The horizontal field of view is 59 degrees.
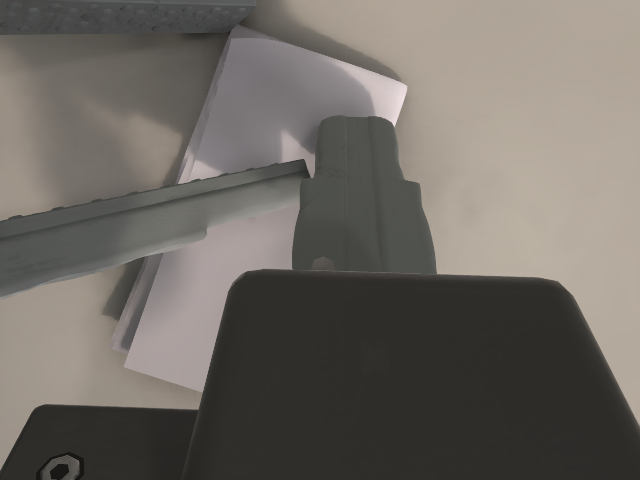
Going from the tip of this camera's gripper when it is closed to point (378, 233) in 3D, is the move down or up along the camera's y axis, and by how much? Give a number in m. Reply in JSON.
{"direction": "down", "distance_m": 0.027}

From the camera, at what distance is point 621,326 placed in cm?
17.6

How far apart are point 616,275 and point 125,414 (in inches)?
6.27

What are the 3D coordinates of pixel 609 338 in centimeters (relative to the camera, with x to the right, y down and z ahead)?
(9.0, 3.1, 17.6)

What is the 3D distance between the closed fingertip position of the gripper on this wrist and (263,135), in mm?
28

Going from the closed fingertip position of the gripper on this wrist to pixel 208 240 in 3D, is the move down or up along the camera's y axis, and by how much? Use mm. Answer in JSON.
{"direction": "down", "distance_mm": 29}

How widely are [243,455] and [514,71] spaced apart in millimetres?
165

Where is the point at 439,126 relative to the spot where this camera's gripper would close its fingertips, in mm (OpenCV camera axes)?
(26, -6, 8)

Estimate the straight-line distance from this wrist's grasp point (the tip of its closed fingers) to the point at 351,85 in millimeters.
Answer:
17

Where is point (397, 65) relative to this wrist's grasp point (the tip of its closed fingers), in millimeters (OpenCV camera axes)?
(13, -25, 7)

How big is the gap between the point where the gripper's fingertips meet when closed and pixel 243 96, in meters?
0.037

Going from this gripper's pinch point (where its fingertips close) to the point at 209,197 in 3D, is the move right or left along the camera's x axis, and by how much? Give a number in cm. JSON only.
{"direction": "left", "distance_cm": 3.7}

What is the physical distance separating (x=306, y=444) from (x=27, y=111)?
0.175 m

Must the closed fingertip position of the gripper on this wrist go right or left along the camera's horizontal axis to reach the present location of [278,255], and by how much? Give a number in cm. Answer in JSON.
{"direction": "left", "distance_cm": 2.3}

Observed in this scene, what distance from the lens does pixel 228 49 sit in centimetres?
17.1

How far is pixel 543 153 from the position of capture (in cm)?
17.4

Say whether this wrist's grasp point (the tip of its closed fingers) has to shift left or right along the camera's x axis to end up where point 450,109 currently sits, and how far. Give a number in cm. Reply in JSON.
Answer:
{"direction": "right", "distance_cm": 3.0}

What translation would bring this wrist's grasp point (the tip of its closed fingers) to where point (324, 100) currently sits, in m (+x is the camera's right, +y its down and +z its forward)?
(-0.009, -0.013, 0.002)

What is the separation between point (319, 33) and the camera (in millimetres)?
173

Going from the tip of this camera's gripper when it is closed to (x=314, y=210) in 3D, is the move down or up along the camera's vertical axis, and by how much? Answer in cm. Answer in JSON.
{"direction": "down", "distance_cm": 2.2}
